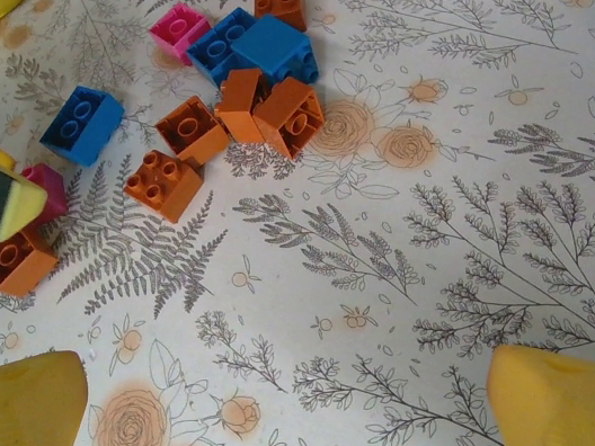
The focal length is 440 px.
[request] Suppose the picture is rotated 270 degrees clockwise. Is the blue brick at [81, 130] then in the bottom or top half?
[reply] bottom
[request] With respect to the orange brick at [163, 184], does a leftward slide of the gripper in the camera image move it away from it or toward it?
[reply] toward it
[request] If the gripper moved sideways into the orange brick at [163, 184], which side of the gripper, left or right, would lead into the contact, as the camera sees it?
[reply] left
